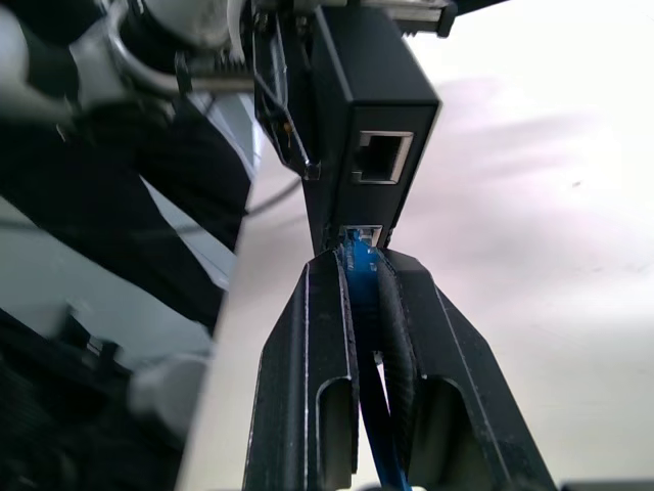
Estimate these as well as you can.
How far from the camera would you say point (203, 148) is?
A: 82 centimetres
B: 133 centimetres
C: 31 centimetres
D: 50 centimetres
A: 82 centimetres
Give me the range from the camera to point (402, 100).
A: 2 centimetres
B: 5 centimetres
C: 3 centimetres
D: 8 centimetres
D: 8 centimetres
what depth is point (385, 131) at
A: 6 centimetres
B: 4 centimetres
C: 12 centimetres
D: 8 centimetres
D: 8 centimetres
